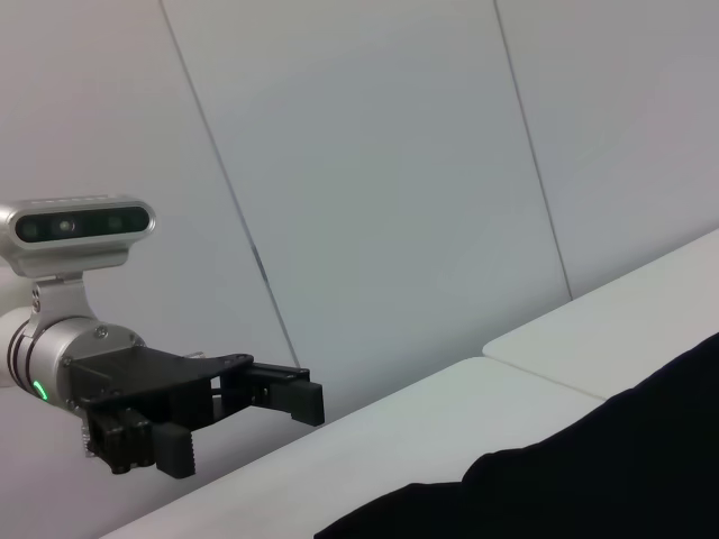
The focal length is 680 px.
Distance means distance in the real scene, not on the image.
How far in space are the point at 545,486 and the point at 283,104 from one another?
516 millimetres

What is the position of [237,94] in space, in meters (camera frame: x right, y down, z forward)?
(-0.149, -0.206, 0.793)

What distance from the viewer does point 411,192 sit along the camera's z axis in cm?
88.3

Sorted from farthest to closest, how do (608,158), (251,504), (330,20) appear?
1. (608,158)
2. (330,20)
3. (251,504)

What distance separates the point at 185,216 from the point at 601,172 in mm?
580

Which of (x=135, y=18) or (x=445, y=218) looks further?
(x=445, y=218)

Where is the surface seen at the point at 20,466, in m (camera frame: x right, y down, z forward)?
(-0.386, 0.218, 0.767)

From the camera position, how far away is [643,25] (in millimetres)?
961

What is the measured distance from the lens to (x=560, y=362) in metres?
0.77

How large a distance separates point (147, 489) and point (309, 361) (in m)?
0.24

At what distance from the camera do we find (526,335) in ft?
2.88

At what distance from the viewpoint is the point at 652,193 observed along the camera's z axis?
3.314ft

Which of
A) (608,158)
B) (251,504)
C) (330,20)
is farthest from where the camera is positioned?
(608,158)

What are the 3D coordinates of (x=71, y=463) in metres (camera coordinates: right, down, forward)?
(-0.337, 0.219, 0.785)

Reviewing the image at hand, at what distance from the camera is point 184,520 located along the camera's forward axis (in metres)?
0.70

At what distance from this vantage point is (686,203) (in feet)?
3.39

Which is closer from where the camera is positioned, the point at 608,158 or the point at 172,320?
the point at 172,320

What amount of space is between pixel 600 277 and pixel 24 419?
776mm

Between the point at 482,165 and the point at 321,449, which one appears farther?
the point at 482,165

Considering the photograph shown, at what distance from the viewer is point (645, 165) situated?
3.278 ft

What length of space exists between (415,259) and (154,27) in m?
0.42

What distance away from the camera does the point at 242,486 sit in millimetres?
733

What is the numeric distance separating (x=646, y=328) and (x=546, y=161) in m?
0.28
